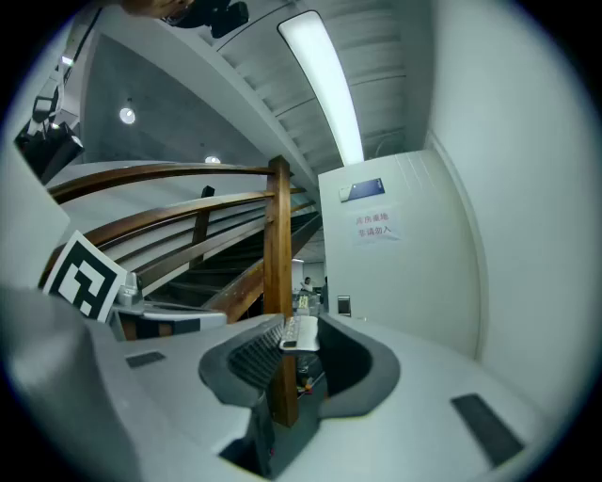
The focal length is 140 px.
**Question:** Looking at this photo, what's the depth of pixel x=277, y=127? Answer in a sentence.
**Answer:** I'd say 0.998 m.

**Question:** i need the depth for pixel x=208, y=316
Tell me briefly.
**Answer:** 0.136 m, roughly.

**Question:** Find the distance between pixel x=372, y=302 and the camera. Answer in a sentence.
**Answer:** Pixel x=372, y=302 sits about 0.677 m away.

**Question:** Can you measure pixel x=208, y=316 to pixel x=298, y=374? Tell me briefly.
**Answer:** Looks like 1.644 m.

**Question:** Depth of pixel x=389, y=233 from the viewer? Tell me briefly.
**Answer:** Looks like 0.706 m.

